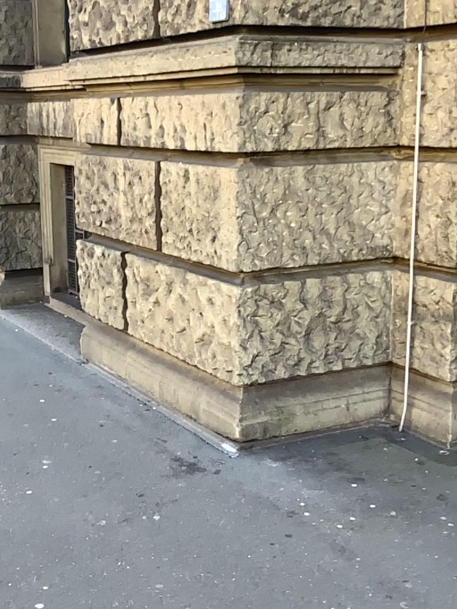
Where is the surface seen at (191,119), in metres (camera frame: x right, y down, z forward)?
(-0.17, -0.84, 4.29)

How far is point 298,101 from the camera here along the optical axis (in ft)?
13.5

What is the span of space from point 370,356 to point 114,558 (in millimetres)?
1832

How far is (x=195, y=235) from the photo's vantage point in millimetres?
4378

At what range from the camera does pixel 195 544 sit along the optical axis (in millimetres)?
3322

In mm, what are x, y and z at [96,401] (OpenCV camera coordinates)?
(-675, 497, 4834)

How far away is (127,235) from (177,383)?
0.82 meters

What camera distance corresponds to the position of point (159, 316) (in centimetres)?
471

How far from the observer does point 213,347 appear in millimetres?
4396

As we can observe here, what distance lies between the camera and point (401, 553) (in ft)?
10.8

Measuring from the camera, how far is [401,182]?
14.2ft

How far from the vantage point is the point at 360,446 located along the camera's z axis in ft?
14.0

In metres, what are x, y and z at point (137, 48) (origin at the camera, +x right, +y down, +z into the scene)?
(-0.44, -1.24, 4.57)

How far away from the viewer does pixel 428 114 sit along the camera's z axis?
13.7 ft
